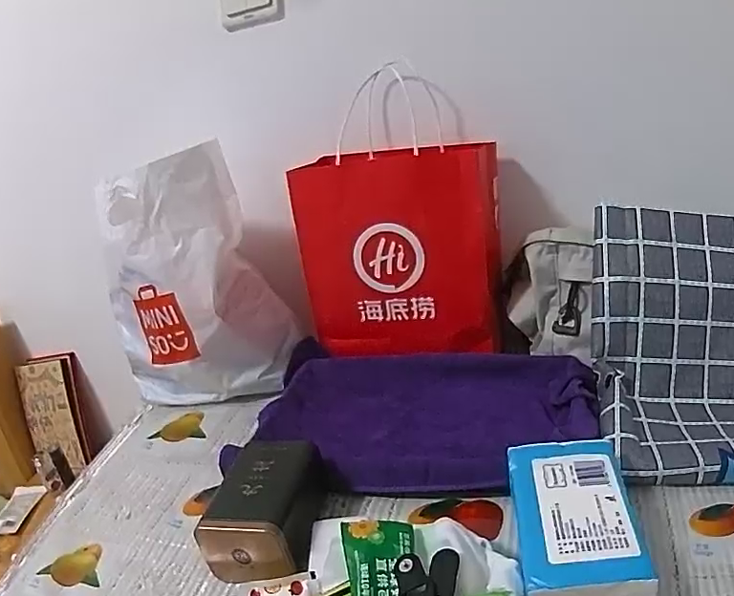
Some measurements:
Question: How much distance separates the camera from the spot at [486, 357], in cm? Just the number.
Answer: 67.9

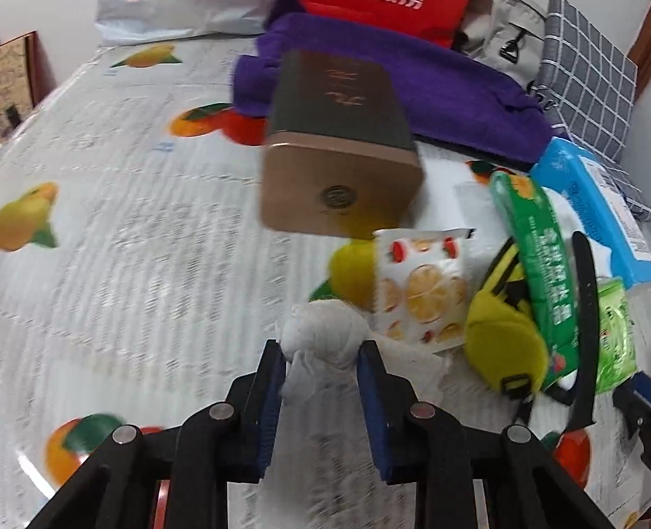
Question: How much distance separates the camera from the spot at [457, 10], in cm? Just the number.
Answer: 31.7

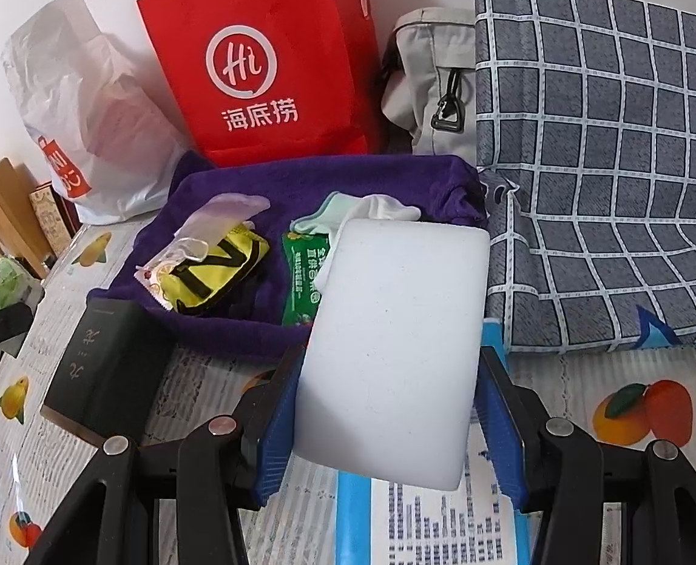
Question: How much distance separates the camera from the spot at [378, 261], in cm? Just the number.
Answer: 11.3

